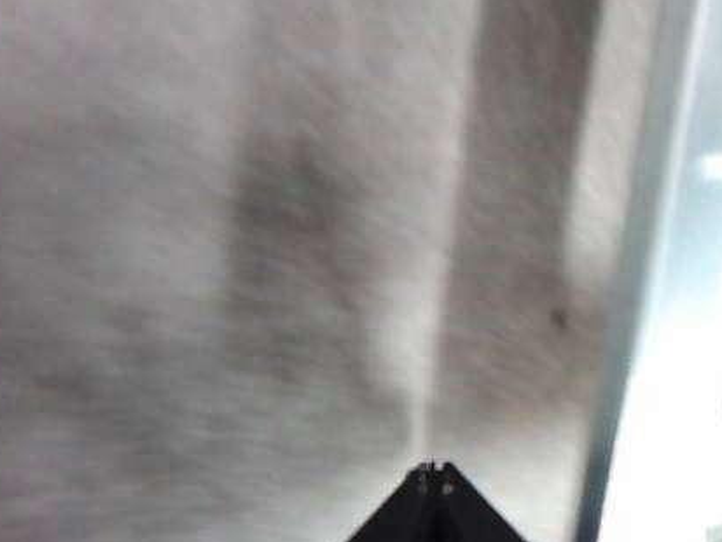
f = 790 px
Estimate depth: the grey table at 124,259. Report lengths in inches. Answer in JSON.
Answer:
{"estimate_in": 4.3}
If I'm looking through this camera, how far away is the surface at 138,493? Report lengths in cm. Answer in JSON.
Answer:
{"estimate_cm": 11.4}
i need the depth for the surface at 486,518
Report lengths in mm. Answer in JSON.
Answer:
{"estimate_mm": 105}
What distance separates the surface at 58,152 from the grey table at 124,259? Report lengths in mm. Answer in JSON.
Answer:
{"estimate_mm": 15}
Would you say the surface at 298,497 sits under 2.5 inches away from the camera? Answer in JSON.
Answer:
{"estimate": false}
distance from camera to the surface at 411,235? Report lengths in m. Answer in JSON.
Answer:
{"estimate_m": 0.137}
